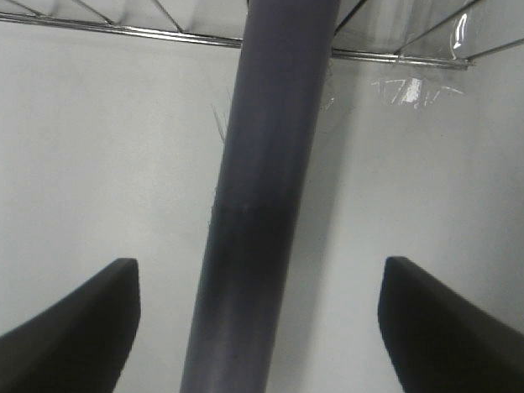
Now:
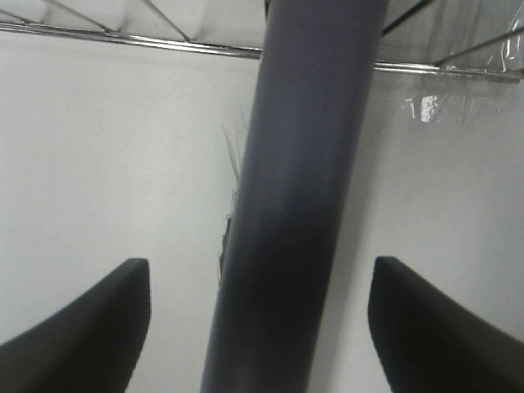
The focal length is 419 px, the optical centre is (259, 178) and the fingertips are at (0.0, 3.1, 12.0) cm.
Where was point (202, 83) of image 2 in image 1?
[194, 71]
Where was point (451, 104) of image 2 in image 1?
[410, 88]
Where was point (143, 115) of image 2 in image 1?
[140, 100]
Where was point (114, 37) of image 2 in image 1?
[116, 28]
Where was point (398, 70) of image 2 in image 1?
[363, 59]
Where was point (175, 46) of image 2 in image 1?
[169, 37]
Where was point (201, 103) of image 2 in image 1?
[192, 88]
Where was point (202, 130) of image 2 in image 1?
[193, 112]
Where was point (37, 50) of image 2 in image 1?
[45, 40]
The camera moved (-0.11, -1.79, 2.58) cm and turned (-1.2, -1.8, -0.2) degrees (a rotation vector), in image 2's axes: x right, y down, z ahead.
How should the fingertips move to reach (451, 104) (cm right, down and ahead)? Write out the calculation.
Same point in image 1: (410, 88)
Lens distortion: small
Corrected for the turn = (410, 88) rotated by (1.2, 1.8, 0.2) degrees = (426, 78)
Disparity in y = 78 − 104 = -26 px
Pixels from centre = 78 − 178 = -100 px
Depth = (focal length × move down − pixels from centre × move ahead) ÷ disparity = (419 × (-1.79) − (-100) × 2.58) ÷ (-26) = (-750.01 − (-258)) ÷ (-26) = -492.01 ÷ (-26) = 18.9 cm
Right of the camera = (x − centre x) × depth ÷ focal length = (451 − 259) × 18.9 ÷ 419 = 8.7 cm
Down from the camera = (y − centre y) × depth ÷ focal length = (104 − 178) × 18.9 ÷ 419 = -3.3 cm
Offset = (right, down, depth) − fingertips = (8.7, -3.3, 18.9) − (0.0, 3.1, 12.0) = (8.7, -6.4, 6.9) cm
Between the fingers? no
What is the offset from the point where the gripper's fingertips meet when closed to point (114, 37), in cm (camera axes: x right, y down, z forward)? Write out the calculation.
Same point in image 1: (116, 28)
Lens distortion: small
Corrected for the turn = (116, 28) rotated by (1.2, 1.8, 0.2) degrees = (130, 19)
Disparity in y = 19 − 37 = -18 px
Pixels from centre = 19 − 178 = -159 px
Depth = (focal length × move down − pixels from centre × move ahead) ÷ disparity = (419 × (-1.79) − (-159) × 2.58) ÷ (-18) = (-750.01 − (-410.22)) ÷ (-18) = -339.79 ÷ (-18) = 18.9 cm
Right of the camera = (x − centre x) × depth ÷ focal length = (114 − 259) × 18.9 ÷ 419 = -6.5 cm
Down from the camera = (y − centre y) × depth ÷ focal length = (37 − 178) × 18.9 ÷ 419 = -6.4 cm
Offset = (right, down, depth) − fingertips = (-6.5, -6.4, 18.9) − (0.0, 3.1, 12.0) = (-6.5, -9.5, 6.9) cm
Between the fingers? no
